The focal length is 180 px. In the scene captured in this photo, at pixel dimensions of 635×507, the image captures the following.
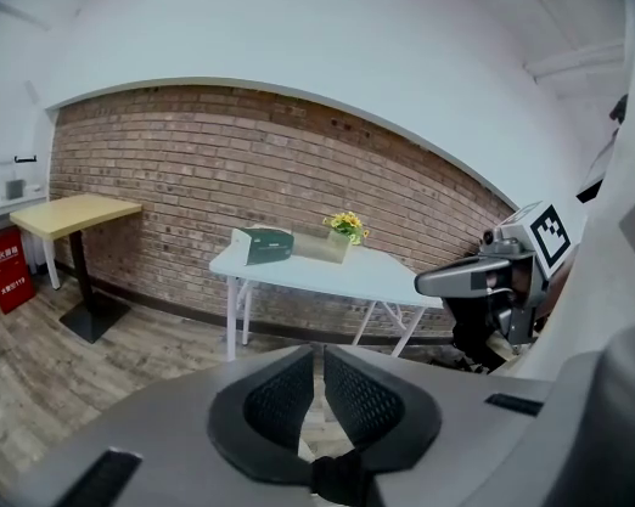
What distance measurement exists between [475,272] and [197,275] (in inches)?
50.24

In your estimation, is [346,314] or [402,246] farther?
[346,314]

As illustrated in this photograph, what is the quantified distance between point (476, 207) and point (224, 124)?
1.76 m

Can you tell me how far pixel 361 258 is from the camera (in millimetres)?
837

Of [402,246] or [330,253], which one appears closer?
[330,253]

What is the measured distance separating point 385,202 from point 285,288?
0.81 meters

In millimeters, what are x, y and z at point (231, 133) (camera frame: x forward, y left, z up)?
(819, 451, 633)

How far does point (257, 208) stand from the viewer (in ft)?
3.15

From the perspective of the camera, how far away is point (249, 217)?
0.97 metres

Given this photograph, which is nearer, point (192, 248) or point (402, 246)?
point (192, 248)

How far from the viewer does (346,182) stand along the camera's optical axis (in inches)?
38.37

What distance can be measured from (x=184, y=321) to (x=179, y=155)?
1063 mm

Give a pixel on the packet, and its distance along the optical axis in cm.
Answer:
(265, 242), 48.1 cm

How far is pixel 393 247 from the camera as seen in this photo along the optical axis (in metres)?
1.13

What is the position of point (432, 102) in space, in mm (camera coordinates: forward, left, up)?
(754, -636, 848)

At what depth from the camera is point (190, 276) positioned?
1.03 meters

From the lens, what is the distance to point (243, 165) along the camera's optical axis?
882mm

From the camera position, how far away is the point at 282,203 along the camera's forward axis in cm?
96.9
